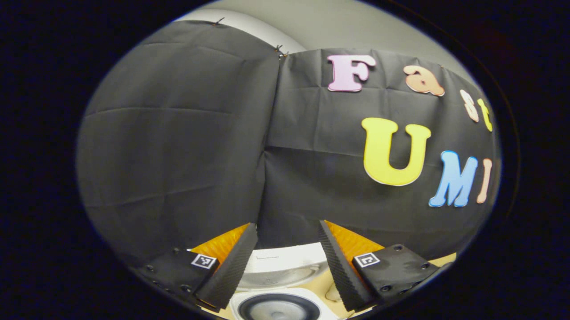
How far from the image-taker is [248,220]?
0.798 meters

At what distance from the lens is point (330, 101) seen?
2.068ft

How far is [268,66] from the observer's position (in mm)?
697

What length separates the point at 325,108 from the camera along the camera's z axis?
0.644 metres

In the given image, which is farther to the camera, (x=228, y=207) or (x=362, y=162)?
(x=228, y=207)

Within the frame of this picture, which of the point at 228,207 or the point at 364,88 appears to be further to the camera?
the point at 228,207

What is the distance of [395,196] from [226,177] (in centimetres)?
82.6

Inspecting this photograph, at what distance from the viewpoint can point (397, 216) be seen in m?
0.484

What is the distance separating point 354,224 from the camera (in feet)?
1.957

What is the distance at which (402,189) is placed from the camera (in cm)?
47.6

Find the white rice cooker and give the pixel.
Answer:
(280, 306)

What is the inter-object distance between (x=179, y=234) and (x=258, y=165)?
65.0 cm

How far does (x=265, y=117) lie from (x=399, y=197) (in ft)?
2.778

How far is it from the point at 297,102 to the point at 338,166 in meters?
0.439

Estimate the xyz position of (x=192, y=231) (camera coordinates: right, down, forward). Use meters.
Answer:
(-0.499, 0.418, 0.541)

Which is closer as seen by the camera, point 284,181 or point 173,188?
point 173,188

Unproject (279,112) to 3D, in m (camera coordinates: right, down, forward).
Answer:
(-0.038, -0.319, 0.759)

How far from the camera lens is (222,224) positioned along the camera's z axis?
67.2cm
